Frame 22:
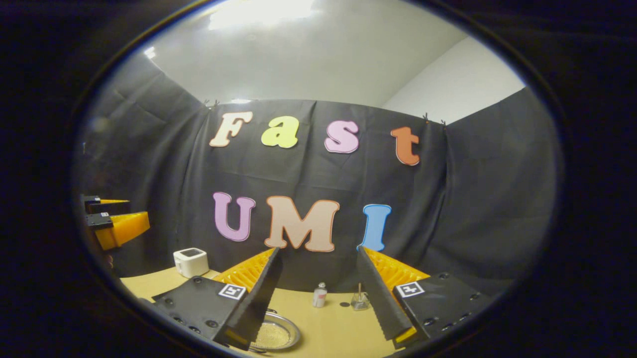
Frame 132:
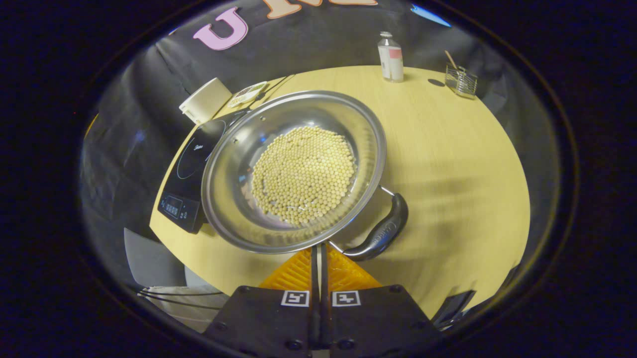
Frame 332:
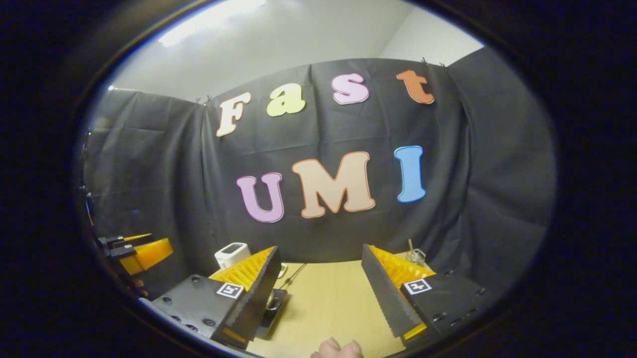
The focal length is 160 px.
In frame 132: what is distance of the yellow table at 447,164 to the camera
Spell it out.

twenty centimetres

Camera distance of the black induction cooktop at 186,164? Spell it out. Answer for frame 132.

thirty-two centimetres

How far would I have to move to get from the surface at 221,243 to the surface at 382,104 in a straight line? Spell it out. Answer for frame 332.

one hundred thirty-nine centimetres

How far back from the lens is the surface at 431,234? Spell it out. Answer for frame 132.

sixteen centimetres

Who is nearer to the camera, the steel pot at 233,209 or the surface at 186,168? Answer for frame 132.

the steel pot at 233,209

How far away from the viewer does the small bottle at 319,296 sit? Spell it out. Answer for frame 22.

fifty-five centimetres

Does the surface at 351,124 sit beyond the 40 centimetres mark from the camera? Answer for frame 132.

no

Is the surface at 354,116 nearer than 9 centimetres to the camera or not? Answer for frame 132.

no

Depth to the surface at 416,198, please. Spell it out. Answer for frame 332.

sixty-nine centimetres

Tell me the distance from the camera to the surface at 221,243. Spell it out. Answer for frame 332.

eighty-nine centimetres

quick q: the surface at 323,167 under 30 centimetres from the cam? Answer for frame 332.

no

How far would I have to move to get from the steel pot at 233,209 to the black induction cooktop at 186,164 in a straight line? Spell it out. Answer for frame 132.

twenty-six centimetres

